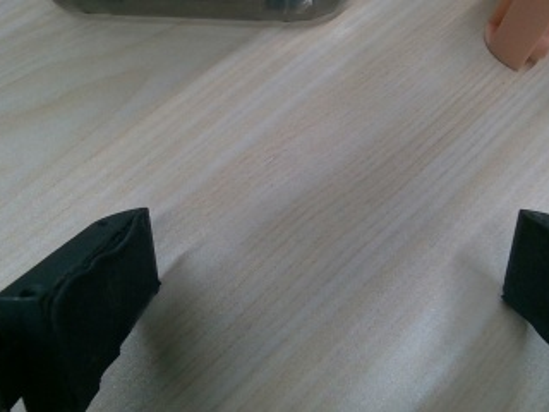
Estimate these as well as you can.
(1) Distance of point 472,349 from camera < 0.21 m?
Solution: yes
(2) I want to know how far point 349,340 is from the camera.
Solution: Point 349,340 is at a depth of 0.093 m.
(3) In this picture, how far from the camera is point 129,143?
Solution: Point 129,143 appears at a camera distance of 0.123 m.
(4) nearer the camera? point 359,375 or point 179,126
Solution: Of point 359,375 and point 179,126, the camera is closer to point 359,375.
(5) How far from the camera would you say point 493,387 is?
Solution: The z-distance from the camera to point 493,387 is 0.087 m.
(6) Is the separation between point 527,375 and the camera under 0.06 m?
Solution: no
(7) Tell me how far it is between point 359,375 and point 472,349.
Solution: A straight line from point 359,375 to point 472,349 would be 0.030 m long.
